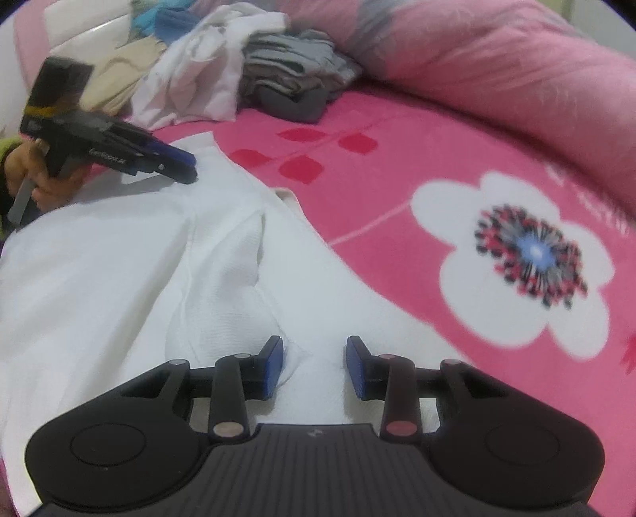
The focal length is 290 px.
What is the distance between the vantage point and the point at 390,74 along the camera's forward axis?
0.38 meters

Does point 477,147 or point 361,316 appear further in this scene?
point 477,147

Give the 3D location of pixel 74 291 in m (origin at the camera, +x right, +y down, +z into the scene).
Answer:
(-0.176, 0.014, 0.164)

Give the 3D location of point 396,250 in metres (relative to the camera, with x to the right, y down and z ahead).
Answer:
(0.059, -0.016, 0.215)

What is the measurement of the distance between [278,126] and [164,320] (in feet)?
0.93

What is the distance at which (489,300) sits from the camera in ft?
0.62

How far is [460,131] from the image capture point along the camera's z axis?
13.52 inches

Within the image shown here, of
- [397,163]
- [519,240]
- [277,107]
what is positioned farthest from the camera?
[277,107]

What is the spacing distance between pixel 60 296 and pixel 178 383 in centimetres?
17.5

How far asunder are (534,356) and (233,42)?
45.9 cm

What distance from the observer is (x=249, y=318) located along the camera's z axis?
144mm

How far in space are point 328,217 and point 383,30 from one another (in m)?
0.32

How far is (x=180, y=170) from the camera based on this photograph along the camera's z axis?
22.7 cm

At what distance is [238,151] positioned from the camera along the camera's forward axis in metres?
0.30

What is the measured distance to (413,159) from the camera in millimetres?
295

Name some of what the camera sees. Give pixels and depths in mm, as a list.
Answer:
- white knitted garment (139, 278): 173 mm

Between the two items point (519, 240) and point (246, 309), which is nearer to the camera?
point (246, 309)

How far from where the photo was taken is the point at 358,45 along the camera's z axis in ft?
1.17
